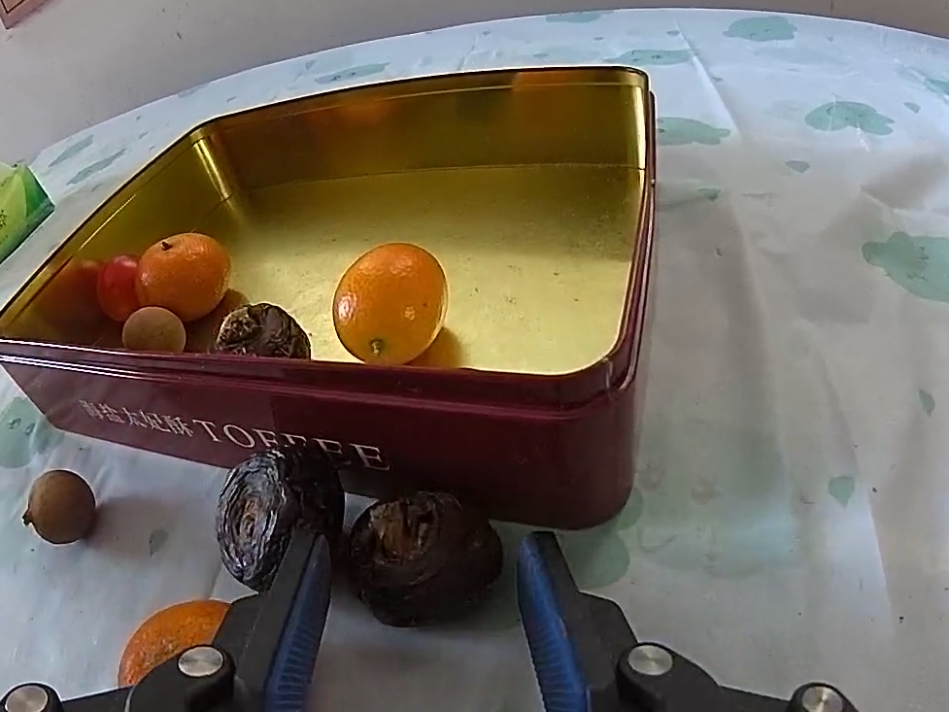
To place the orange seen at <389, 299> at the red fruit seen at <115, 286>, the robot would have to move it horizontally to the left in the image.
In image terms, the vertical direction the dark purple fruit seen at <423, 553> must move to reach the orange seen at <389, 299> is up.
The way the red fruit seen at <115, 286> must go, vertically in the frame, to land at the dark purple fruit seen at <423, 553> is down.
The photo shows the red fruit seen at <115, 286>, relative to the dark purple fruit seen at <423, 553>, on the left.
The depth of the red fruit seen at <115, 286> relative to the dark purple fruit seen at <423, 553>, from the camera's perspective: farther.
